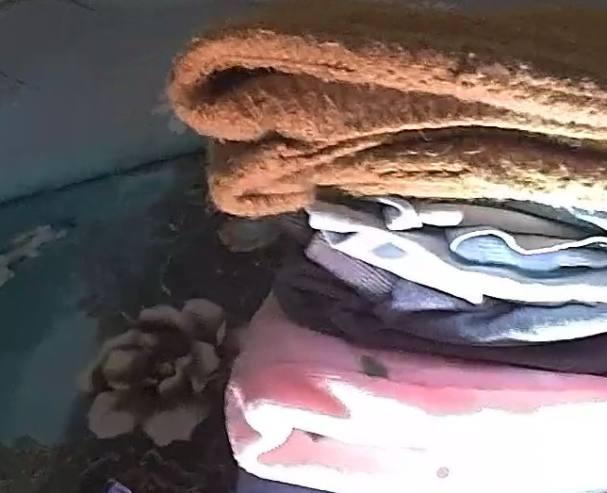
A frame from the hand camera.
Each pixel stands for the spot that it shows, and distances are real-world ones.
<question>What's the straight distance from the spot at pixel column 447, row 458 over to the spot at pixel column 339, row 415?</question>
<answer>0.055 m</answer>
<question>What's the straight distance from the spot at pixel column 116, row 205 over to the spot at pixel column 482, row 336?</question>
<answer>0.615 m</answer>
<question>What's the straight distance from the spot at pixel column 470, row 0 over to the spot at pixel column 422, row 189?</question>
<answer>1.151 m</answer>
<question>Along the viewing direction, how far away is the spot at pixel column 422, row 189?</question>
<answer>0.221 m</answer>
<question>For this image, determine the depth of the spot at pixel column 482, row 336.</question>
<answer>0.243 m</answer>
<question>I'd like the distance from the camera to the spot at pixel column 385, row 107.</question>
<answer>0.210 m</answer>
